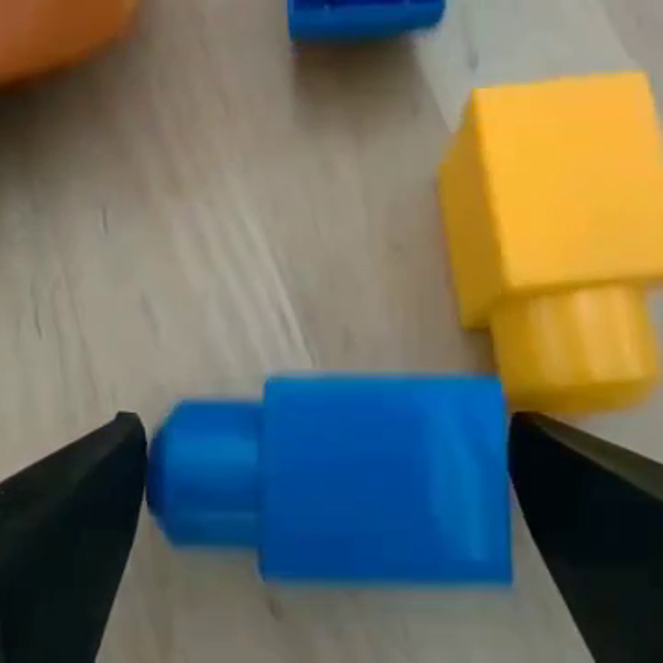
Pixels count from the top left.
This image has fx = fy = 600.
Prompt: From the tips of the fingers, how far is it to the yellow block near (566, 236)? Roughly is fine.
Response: 5 cm.

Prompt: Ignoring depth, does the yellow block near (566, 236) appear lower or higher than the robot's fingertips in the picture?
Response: Higher.

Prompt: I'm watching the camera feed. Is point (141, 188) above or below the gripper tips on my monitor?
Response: Above.

